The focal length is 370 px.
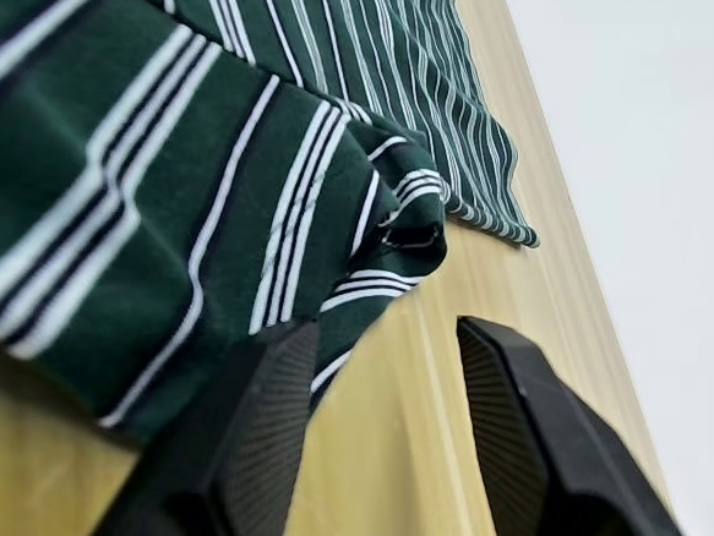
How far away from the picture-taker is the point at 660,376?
0.527 m

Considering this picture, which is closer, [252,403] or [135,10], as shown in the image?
[252,403]

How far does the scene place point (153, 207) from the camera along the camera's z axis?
91 mm

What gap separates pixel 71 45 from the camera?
0.282 ft

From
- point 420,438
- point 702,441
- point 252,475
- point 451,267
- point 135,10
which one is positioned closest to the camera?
point 252,475

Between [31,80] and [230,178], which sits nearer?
[31,80]

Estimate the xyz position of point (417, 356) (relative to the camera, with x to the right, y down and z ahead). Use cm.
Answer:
(2.6, 3.9, 16.1)

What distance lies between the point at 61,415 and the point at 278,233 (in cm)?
6.7

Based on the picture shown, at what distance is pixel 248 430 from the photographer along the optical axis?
0.191 ft

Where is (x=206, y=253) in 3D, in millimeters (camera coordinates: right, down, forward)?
(-39, -4, 96)

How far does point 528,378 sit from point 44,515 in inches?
3.82

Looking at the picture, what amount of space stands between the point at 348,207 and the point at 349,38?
11.3cm

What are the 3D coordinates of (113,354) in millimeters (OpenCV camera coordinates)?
(-51, 18, 76)

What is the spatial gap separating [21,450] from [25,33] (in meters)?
0.086

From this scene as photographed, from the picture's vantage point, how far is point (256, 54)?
127mm

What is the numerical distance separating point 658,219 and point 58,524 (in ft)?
2.309

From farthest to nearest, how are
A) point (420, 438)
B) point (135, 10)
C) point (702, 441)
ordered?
point (702, 441) → point (420, 438) → point (135, 10)

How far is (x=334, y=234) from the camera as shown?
0.125 m

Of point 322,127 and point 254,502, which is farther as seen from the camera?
point 322,127

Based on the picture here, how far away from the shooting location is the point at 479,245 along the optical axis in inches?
10.24

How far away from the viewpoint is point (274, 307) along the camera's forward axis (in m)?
0.107

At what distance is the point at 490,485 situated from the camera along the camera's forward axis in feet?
0.237
